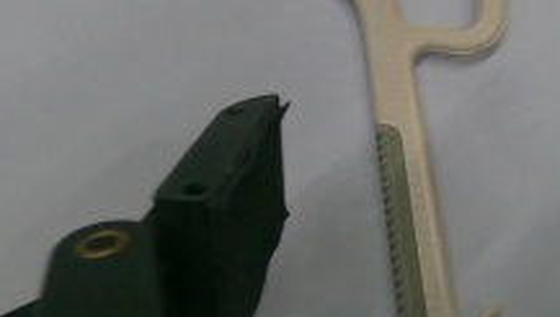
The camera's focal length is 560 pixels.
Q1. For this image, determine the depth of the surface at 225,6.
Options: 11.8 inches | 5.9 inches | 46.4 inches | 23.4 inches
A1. 5.9 inches

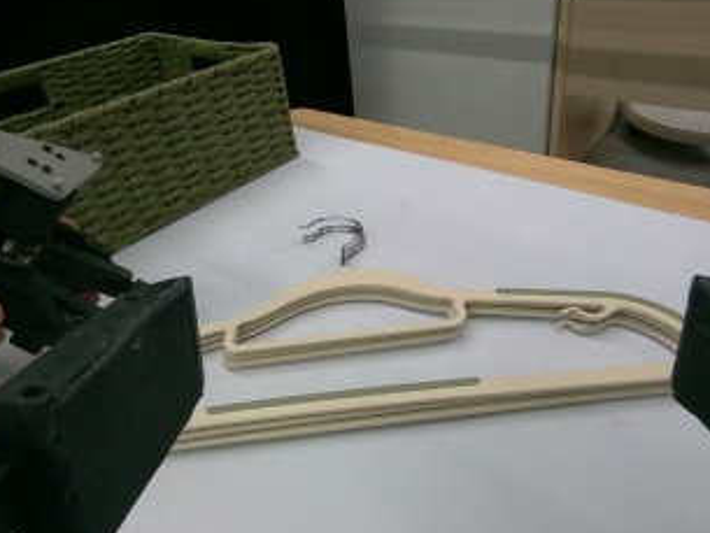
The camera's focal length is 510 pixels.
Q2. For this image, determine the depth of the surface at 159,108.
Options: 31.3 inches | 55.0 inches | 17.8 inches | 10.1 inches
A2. 17.8 inches

